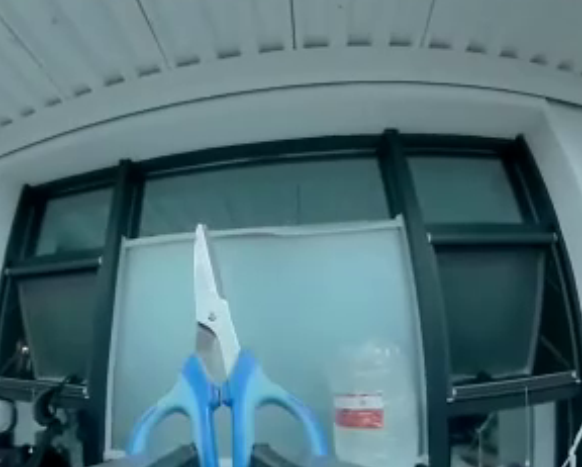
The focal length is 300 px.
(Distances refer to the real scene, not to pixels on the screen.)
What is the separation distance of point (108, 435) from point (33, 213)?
1756mm

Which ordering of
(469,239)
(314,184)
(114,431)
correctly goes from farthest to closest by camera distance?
(314,184), (469,239), (114,431)

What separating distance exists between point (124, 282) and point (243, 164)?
41.18 inches

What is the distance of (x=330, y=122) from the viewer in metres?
1.83

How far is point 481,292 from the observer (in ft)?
5.26

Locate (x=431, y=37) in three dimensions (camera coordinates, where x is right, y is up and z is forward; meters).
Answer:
(0.816, 1.125, 1.644)

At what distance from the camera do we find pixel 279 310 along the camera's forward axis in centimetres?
152.0

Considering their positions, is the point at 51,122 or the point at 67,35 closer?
the point at 67,35

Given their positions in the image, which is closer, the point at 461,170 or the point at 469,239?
the point at 469,239

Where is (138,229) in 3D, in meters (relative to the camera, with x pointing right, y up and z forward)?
(-0.962, 0.052, 1.810)

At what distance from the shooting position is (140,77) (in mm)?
1674

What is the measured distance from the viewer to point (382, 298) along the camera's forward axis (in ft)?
5.09

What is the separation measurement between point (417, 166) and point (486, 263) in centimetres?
73.1

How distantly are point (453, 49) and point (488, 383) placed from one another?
182.1 cm

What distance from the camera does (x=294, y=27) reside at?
1571 millimetres

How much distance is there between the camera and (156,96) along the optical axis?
5.391 feet

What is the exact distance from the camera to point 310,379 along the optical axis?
1.38 meters

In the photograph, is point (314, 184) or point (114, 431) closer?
point (114, 431)

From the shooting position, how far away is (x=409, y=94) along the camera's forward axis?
167.8 centimetres

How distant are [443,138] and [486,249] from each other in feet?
2.50

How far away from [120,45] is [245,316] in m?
1.65

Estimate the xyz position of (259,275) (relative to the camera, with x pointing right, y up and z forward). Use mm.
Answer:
(-162, -221, 1598)

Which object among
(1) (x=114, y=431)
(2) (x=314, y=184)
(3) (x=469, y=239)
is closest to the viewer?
(1) (x=114, y=431)
